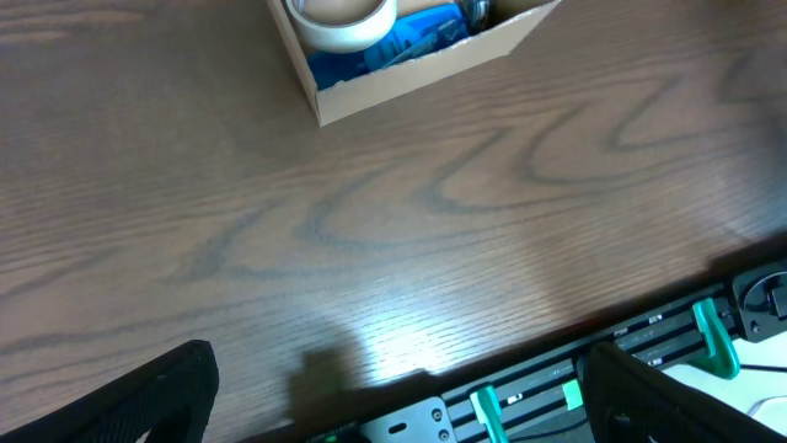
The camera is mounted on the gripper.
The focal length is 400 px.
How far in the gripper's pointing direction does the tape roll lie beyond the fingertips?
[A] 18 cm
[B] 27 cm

B

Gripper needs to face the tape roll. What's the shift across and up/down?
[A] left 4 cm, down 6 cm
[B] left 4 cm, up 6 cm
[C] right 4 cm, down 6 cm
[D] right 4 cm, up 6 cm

B

